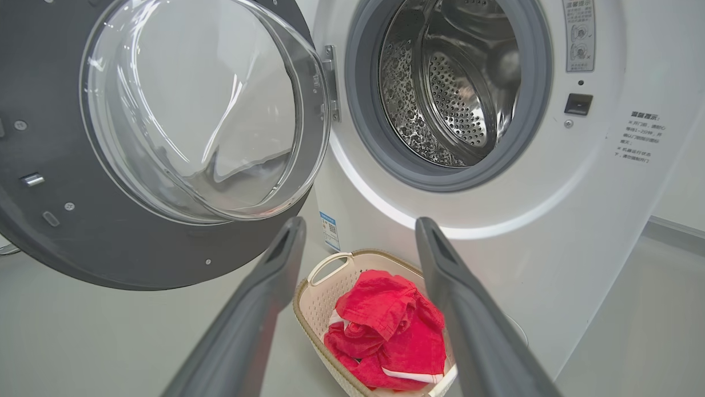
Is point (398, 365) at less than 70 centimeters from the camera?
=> yes
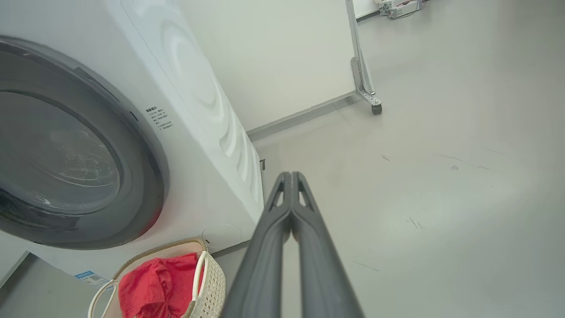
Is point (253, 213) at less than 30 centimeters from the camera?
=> no
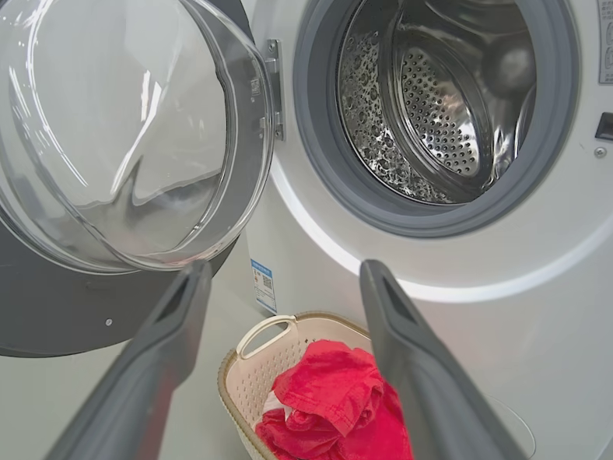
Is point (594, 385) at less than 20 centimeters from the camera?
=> no
